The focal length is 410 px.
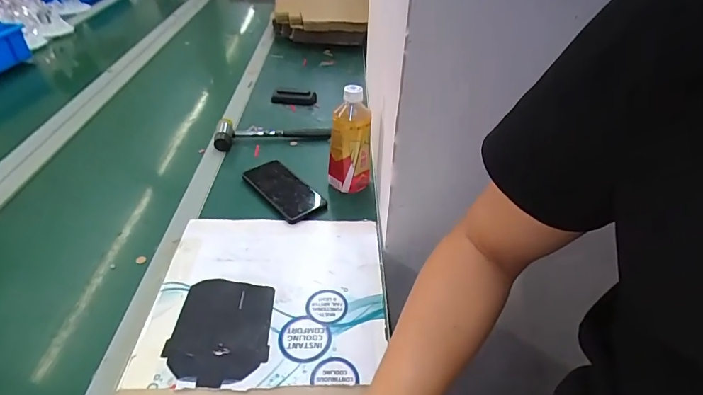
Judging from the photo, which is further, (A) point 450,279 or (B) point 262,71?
(B) point 262,71

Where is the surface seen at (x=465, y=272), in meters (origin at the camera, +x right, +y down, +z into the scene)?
(0.101, 0.067, 0.365)

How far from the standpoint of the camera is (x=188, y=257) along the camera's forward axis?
0.611m

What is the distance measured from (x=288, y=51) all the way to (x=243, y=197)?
0.737 meters

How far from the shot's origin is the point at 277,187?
719 mm

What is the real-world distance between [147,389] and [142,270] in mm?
201

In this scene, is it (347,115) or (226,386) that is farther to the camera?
(347,115)

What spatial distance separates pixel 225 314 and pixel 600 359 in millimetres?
420

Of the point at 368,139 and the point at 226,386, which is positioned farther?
the point at 368,139

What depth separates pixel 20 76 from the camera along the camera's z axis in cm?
135.3

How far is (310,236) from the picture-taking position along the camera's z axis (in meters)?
0.653

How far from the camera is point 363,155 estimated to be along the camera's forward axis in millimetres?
696

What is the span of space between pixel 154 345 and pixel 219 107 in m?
1.066

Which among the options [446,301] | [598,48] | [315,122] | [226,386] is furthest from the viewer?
[315,122]

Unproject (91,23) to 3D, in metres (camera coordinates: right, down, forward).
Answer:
(-1.214, -0.817, 1.925)

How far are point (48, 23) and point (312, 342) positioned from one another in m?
1.456

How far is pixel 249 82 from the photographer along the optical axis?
1.062m

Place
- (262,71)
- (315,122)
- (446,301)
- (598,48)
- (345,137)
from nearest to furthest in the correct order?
1. (598,48)
2. (446,301)
3. (345,137)
4. (315,122)
5. (262,71)

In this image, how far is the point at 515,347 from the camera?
78.7 cm

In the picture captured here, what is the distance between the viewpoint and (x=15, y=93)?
1.376 m

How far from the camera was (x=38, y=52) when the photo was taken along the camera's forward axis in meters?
1.365

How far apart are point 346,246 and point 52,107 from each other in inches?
56.63

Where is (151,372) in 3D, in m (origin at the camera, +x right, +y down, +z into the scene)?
(-0.230, 0.201, 0.473)
